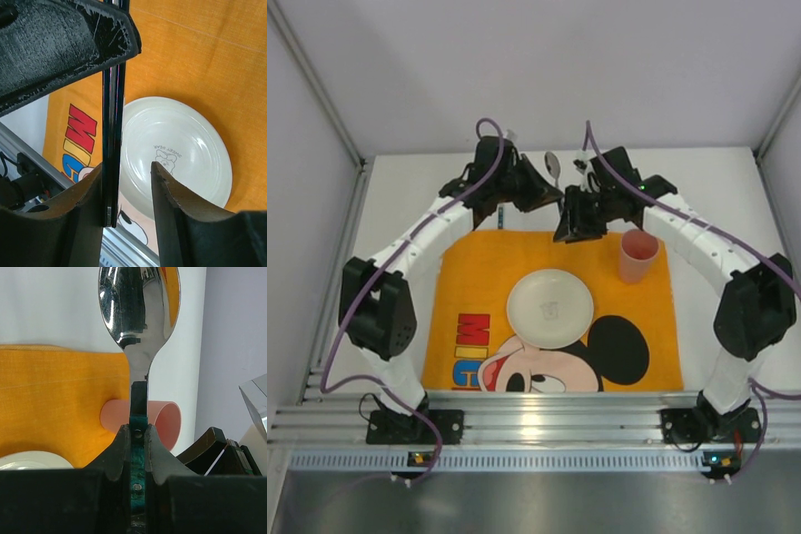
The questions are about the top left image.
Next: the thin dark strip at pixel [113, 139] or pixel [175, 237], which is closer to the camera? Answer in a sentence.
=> Comparing how far the thin dark strip at pixel [113, 139] and pixel [175, 237] are from the camera, the nearer is pixel [175, 237].
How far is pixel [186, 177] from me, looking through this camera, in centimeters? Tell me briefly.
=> The z-distance from the camera to pixel [186, 177] is 31.4 centimeters.
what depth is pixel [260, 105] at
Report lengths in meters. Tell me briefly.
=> Pixel [260, 105] is at a depth of 0.238 meters.
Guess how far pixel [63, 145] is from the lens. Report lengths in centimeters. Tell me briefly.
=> The distance between the lens and pixel [63, 145] is 46.7 centimeters.
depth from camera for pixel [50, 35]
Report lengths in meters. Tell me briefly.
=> Along the camera's viewing axis, pixel [50, 35] is 0.066 meters out.
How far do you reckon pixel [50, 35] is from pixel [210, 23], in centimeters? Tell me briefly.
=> The distance of pixel [50, 35] from pixel [210, 23] is about 23.1 centimeters.
